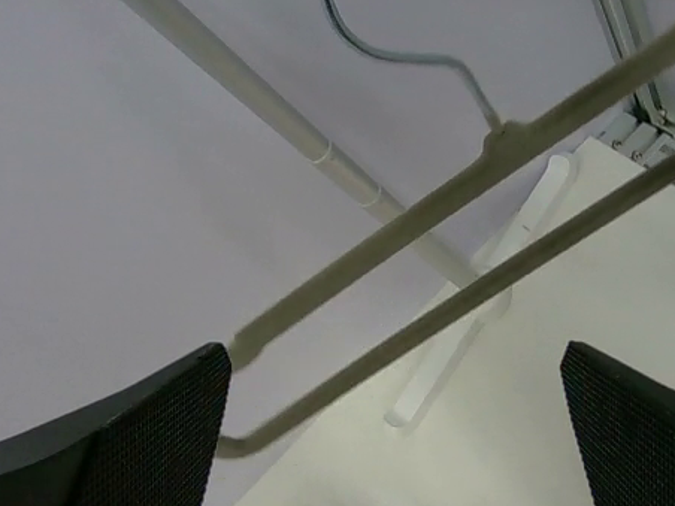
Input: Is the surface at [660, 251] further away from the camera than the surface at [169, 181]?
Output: yep
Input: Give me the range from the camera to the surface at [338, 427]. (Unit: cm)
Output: Close to 70.8 cm.
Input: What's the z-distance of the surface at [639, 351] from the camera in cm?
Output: Depth: 52.6 cm.
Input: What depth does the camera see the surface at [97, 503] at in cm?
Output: It's 9.0 cm away.
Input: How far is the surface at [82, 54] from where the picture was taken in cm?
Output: The camera is 39.6 cm from the surface at [82, 54].
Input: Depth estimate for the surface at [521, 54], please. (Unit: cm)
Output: Looks like 55.0 cm.
